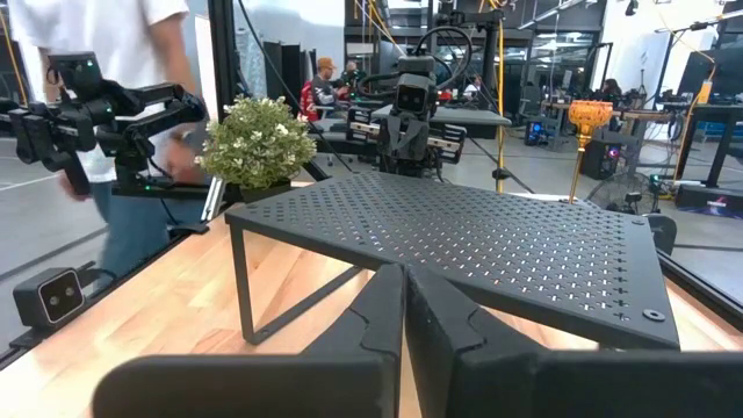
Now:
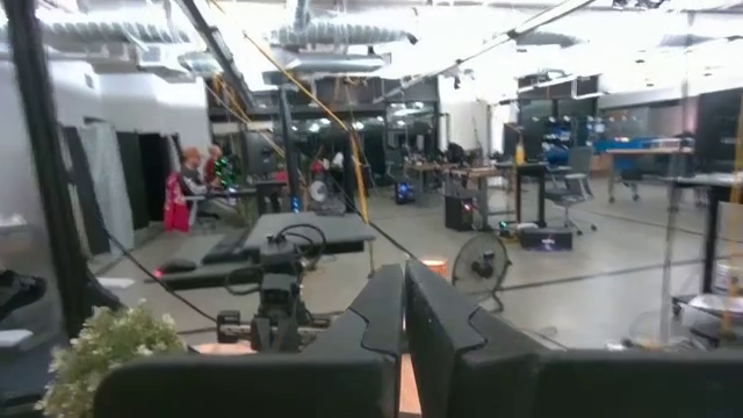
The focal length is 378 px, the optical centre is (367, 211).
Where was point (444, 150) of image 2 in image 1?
[595, 89]
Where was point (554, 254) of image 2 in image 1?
[720, 220]
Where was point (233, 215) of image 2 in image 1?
hidden
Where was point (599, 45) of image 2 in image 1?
out of view
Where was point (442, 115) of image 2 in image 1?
[604, 45]
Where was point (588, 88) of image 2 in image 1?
out of view
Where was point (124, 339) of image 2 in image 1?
[265, 117]
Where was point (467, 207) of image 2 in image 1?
[612, 153]
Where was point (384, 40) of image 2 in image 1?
out of view
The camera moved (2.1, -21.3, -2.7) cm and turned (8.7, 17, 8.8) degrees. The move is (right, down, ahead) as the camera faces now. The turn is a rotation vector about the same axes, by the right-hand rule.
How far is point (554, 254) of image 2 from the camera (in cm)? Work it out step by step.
In image 1: (720, 220)
Lens distortion: small
Corrected for the turn = (720, 220) rotated by (-8.7, -17, -8.8) degrees = (555, 234)
Disparity in y = 234 - 254 = -20 px
Pixels from centre = 234 - 211 = 23 px
Depth = (focal length * move down - pixels from centre * move ahead) / disparity = (378 * (-21.3) - 23 * (-2.7)) / (-20) = (-8051.4 - (-62.1)) / (-20) = -7989.3 / (-20) = 399.5 cm
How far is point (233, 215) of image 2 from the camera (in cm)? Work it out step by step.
In image 1: hidden, so can't triangulate
Depth: about 455.4 cm
